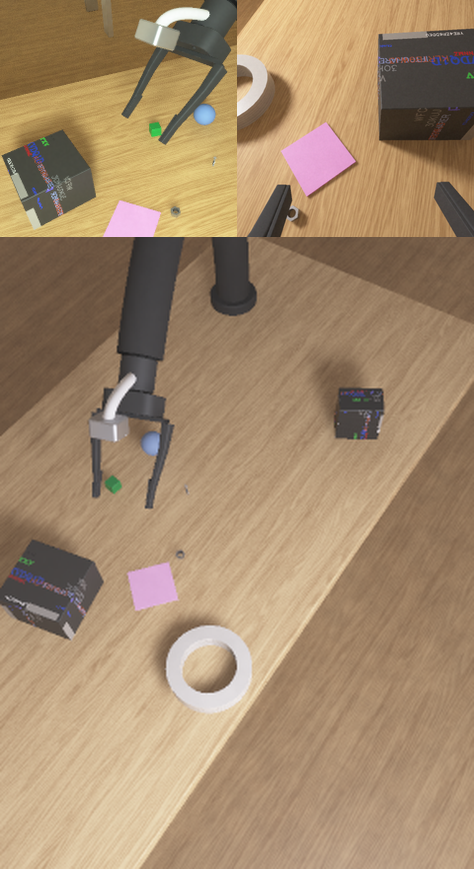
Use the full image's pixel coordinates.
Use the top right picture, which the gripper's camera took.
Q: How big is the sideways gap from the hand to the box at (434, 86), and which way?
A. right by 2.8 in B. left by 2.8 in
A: A
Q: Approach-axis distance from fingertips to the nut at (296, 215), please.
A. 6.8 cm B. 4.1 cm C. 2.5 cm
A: A
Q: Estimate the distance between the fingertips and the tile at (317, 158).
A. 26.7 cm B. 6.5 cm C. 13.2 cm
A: C
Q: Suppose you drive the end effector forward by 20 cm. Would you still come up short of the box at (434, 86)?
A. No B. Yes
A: A
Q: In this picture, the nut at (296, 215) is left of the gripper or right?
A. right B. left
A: B
